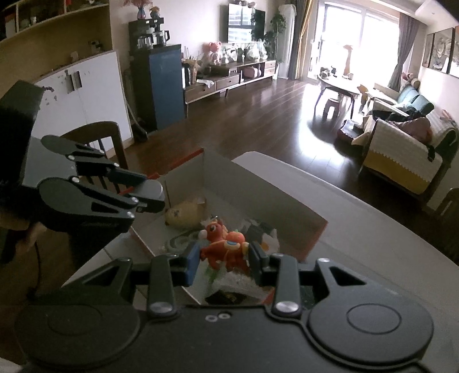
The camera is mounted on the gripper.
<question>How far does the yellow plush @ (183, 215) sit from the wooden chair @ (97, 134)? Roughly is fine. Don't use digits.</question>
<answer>sixty-five centimetres</answer>
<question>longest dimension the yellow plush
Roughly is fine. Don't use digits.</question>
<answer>seven centimetres</answer>
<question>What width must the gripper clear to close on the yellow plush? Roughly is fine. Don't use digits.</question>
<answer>five centimetres</answer>
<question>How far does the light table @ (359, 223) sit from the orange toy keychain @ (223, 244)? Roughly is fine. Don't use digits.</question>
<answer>forty-three centimetres</answer>
